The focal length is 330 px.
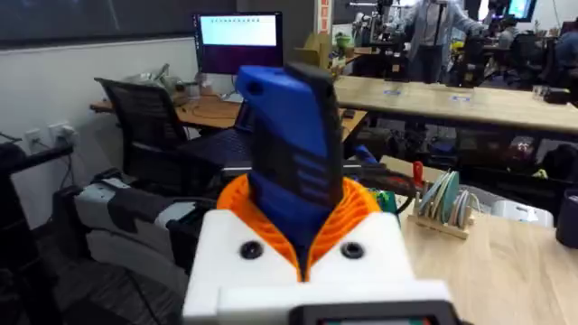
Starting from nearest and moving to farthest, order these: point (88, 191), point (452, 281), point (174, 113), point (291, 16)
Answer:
1. point (88, 191)
2. point (452, 281)
3. point (174, 113)
4. point (291, 16)

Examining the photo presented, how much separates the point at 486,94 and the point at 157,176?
2.46 meters

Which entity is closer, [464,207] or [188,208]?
[188,208]

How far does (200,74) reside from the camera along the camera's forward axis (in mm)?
2098

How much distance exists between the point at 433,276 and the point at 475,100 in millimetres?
2189

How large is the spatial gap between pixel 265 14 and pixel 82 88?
1159 mm

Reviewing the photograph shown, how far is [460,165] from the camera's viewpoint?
270.8 centimetres

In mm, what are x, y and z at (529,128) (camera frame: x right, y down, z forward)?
(1394, -171, 1939)

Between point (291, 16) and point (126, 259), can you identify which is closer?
point (126, 259)

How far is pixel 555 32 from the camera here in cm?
471.6

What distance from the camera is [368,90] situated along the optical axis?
8.775ft

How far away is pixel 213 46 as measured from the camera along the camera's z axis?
1.95 meters

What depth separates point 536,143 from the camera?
2660mm

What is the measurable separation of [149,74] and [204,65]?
334mm

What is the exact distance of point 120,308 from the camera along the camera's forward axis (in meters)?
1.48

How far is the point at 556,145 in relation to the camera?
9.478 ft

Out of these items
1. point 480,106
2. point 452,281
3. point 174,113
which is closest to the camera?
point 452,281

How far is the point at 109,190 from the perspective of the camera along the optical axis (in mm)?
457

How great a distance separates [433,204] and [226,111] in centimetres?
138.6

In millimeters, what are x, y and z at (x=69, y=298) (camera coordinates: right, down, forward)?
(-1033, 652, 1525)

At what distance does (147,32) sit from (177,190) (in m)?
1.22

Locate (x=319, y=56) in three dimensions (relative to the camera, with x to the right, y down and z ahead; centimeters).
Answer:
(18.0, -68.5, 223.3)

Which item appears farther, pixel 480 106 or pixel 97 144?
pixel 480 106
